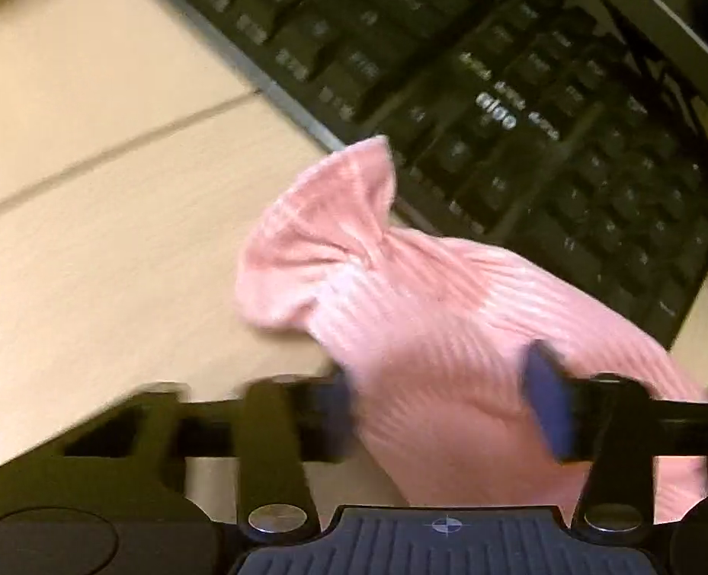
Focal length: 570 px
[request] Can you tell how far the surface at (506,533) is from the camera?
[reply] The z-distance from the camera to the surface at (506,533) is 62 mm.
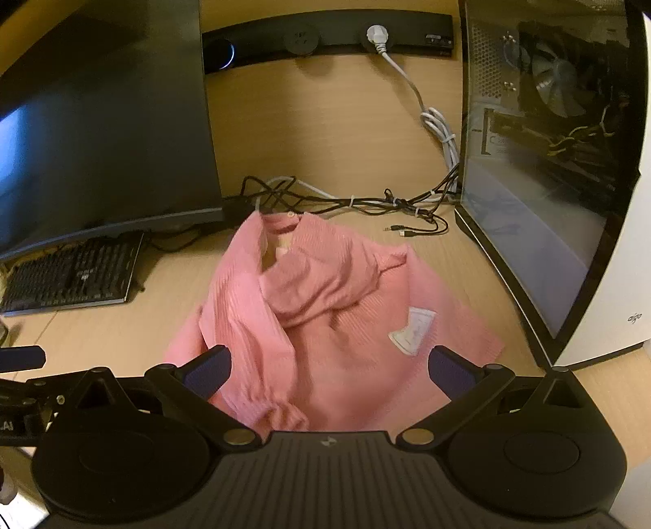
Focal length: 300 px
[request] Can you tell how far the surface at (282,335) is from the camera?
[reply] The z-distance from the camera to the surface at (282,335) is 262 mm.
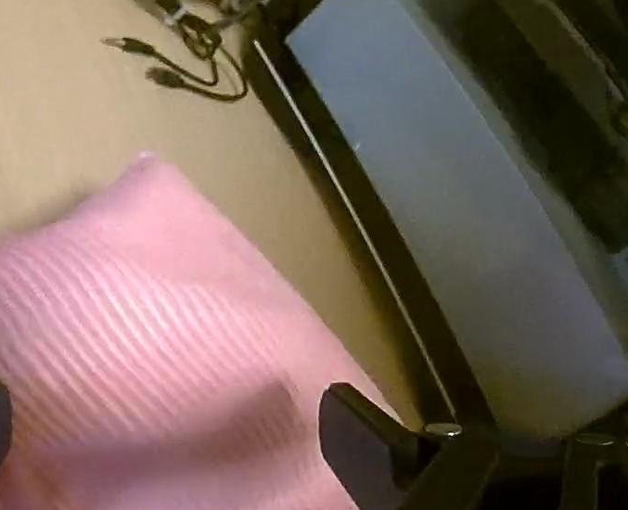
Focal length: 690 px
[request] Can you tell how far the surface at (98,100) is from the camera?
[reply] The z-distance from the camera to the surface at (98,100) is 342 mm.
